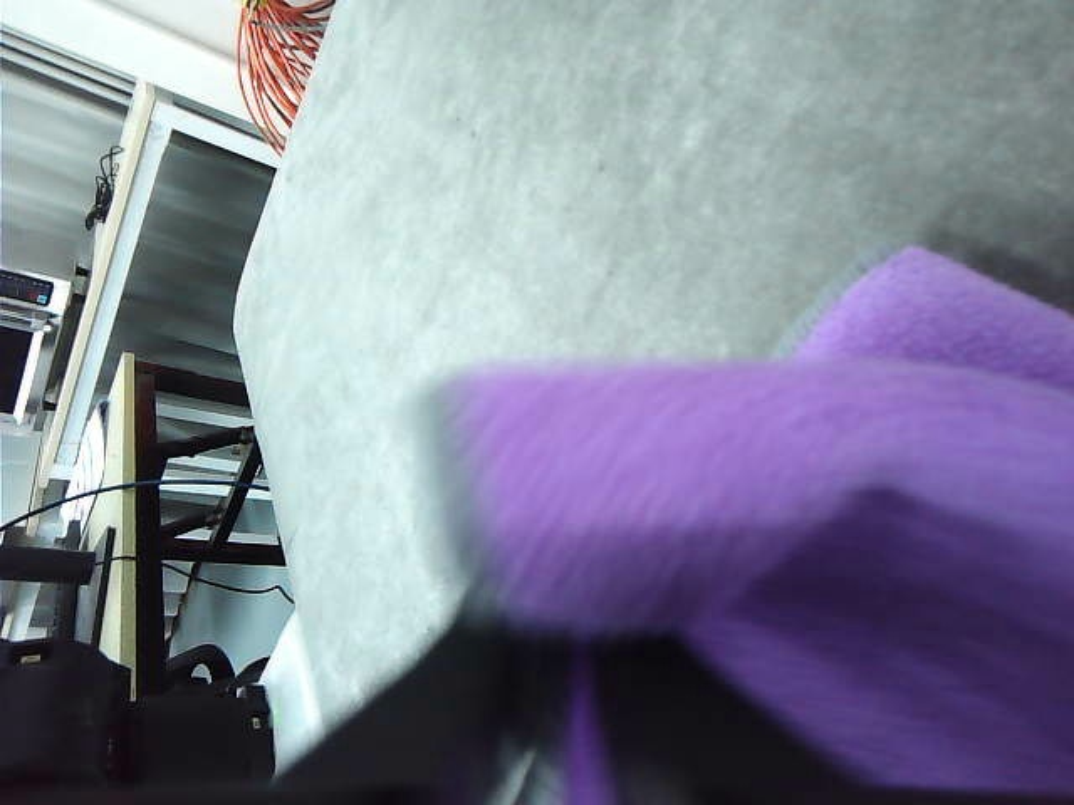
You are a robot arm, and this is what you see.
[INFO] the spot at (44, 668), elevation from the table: 10.4 cm
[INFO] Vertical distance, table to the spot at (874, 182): 0.0 cm
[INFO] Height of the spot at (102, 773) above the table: 7.6 cm
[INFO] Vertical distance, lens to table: 14.1 cm
